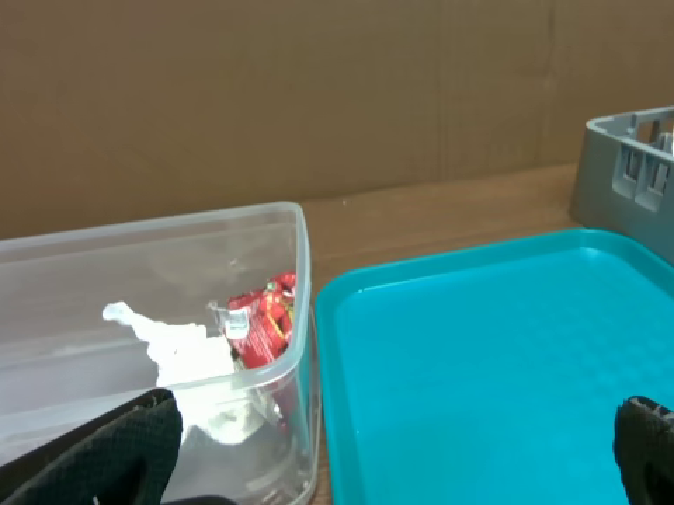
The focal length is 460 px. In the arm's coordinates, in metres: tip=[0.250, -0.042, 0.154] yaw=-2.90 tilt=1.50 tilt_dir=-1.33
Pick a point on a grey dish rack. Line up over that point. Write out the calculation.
Grey dish rack: pixel (641, 194)
Where the gripper would land: below the image
Gap right in the image ≈ 0.215 m
Gap up in the image ≈ 0.320 m
Image right, in the arm's axes = (cos(yaw), sin(yaw)) = (cos(-2.90), sin(-2.90)) = (-0.971, -0.239)
Image up, in the arm's axes = (-sin(yaw), cos(yaw)) = (0.239, -0.971)
Move = gap right * image right + gap up * image up = 0.215 * (-0.971, -0.239) + 0.320 * (0.239, -0.971) = (-0.132, -0.362) m
Goal = tip + move = (0.250, -0.042) + (-0.132, -0.362) = (0.118, -0.404) m
Distance to move = sqrt((-0.132)^2 + (-0.362)^2) = 0.385 m
Lined up to begin with (within 0.02 m)? 0.385 >= 0.02, so no
